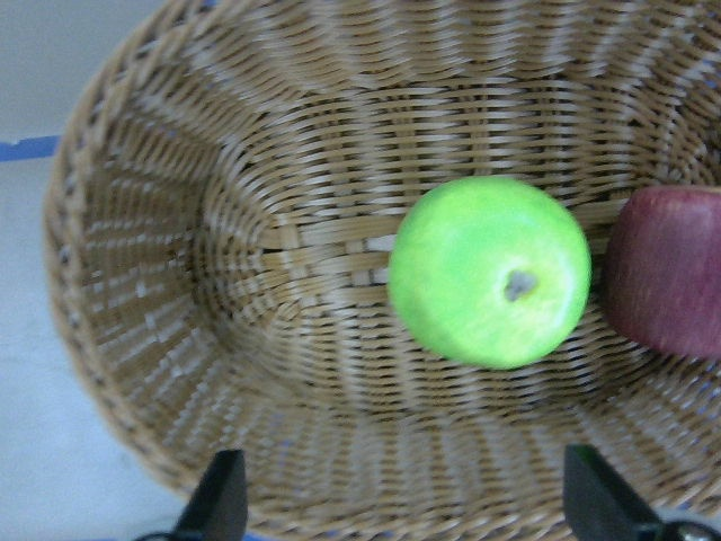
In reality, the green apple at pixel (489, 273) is 75 millimetres wide.
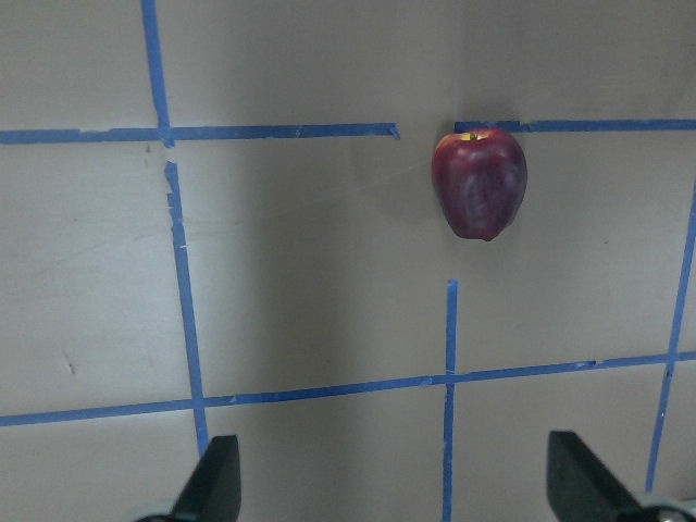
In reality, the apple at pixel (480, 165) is 71 millimetres wide.
